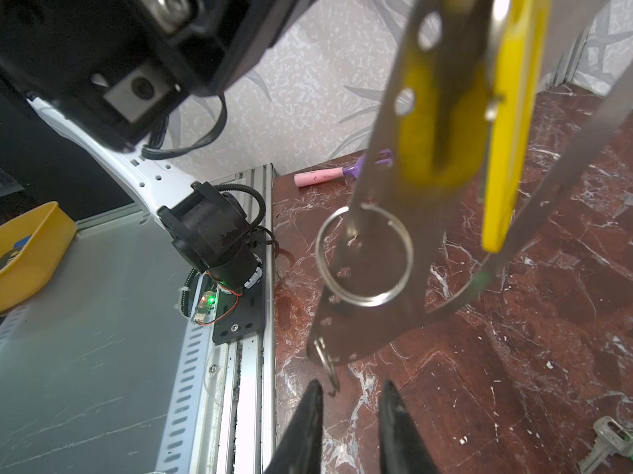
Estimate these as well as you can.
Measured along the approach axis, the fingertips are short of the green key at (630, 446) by 0.059 m.
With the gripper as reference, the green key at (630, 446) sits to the right.
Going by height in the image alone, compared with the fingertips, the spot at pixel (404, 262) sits higher.
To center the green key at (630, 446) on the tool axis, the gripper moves 0.233 m to the right and 0.152 m down.
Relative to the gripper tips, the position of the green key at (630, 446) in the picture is lower.
